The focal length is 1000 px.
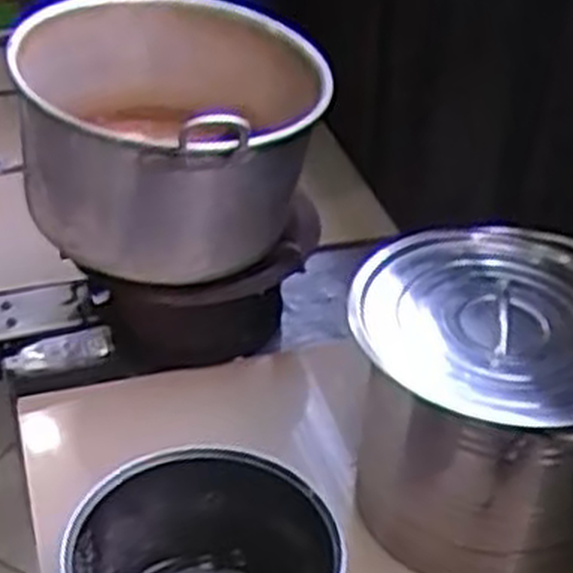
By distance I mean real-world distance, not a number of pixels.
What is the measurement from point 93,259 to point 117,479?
0.34 metres

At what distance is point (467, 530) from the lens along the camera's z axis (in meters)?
0.99

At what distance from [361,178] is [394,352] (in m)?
0.65

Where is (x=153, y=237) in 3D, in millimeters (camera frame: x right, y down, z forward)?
(-149, -54, 1127)

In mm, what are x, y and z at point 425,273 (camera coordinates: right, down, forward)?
(135, -11, 1009)

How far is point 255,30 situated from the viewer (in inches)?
48.60

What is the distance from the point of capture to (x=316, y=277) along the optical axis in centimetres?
147.4

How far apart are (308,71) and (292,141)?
22.7 cm

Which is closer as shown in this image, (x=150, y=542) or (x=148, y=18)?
(x=150, y=542)

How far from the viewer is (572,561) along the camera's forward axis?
1025mm

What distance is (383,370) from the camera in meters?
0.94

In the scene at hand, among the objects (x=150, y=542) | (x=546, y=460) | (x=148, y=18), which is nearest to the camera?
(x=546, y=460)

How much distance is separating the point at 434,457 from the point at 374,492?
0.11 metres

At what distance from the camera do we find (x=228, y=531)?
1010 millimetres

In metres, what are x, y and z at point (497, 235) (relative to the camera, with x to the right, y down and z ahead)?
(0.209, -0.048, 1.041)

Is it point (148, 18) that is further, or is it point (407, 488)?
point (148, 18)

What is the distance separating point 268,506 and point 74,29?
62.4 centimetres

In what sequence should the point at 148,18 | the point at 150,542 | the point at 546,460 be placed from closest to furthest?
the point at 546,460
the point at 150,542
the point at 148,18

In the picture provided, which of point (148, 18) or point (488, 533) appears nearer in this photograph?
point (488, 533)

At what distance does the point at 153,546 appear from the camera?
39.35 inches

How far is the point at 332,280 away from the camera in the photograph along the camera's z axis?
147.9 cm

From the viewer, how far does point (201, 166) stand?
3.392ft

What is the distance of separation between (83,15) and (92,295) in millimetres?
357
